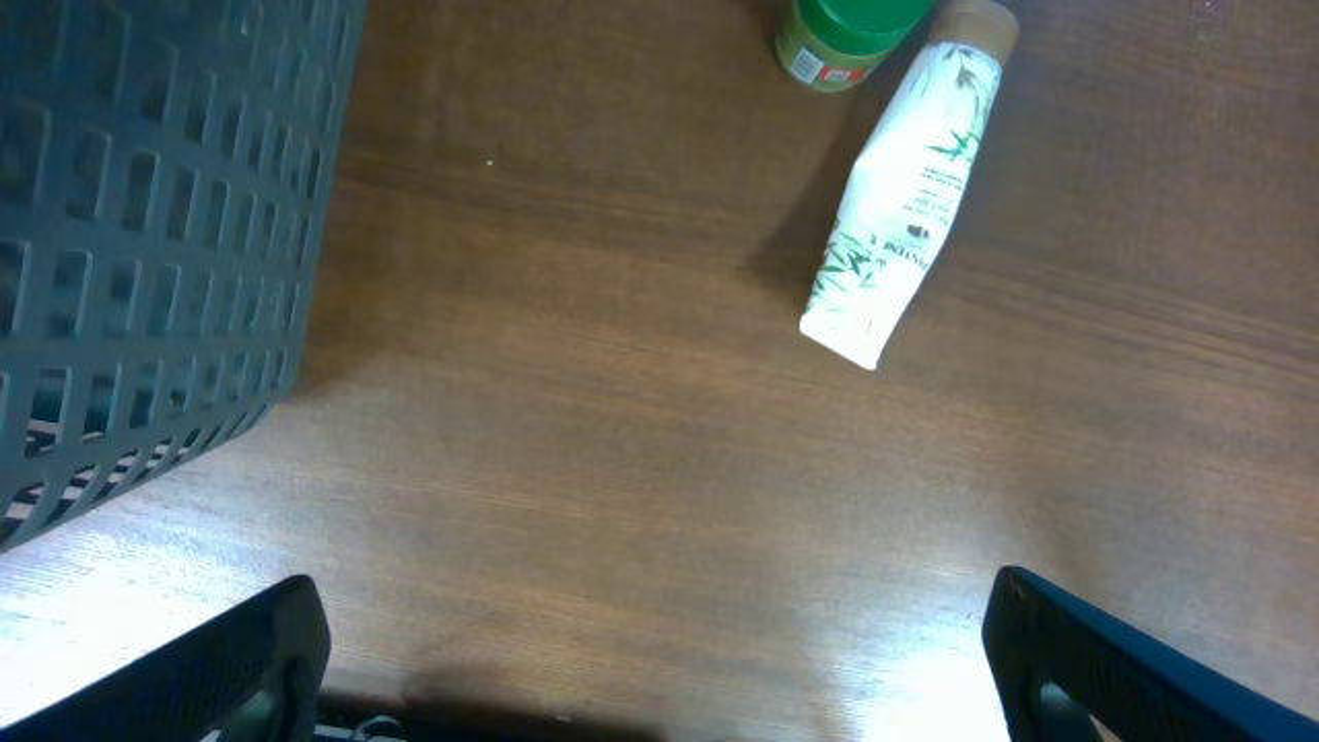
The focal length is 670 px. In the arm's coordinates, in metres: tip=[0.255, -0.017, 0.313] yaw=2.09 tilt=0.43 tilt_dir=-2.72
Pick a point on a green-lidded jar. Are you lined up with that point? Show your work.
Green-lidded jar: pixel (839, 34)
Where the gripper would land: (638, 413)
Error right in the image ≈ 0.102 m
Error up in the image ≈ 0.203 m
Image right, in the arm's axes = (cos(yaw), sin(yaw)) = (cos(2.09), sin(2.09)) = (-0.496, 0.868)
Image up, in the arm's axes = (-sin(yaw), cos(yaw)) = (-0.868, -0.496)
Move = error right * image right + error up * image up = 0.102 * (-0.496, 0.868) + 0.203 * (-0.868, -0.496) = (-0.227, -0.012) m
New position = tip + move = (0.255, -0.017) + (-0.227, -0.012) = (0.028, -0.029) m
Distance to move = sqrt((-0.227)^2 + (-0.012)^2) = 0.227 m
Lined up (within 0.02 m)? 0.227 >= 0.02, so no
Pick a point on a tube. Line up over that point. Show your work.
Tube: pixel (909, 178)
Where the gripper would land: (638, 413)
Error right in the image ≈ 0.157 m
Error up in the image ≈ 0.141 m
Image right, in the arm's axes = (cos(yaw), sin(yaw)) = (cos(2.09), sin(2.09)) = (-0.496, 0.868)
Image up, in the arm's axes = (-sin(yaw), cos(yaw)) = (-0.868, -0.496)
Move = error right * image right + error up * image up = 0.157 * (-0.496, 0.868) + 0.141 * (-0.868, -0.496) = (-0.200, 0.066) m
New position = tip + move = (0.255, -0.017) + (-0.200, 0.066) = (0.055, 0.049) m
Distance to move = sqrt((-0.200)^2 + 0.066^2) = 0.211 m
Lined up before the move (within 0.02 m)? 0.211 >= 0.02, so no
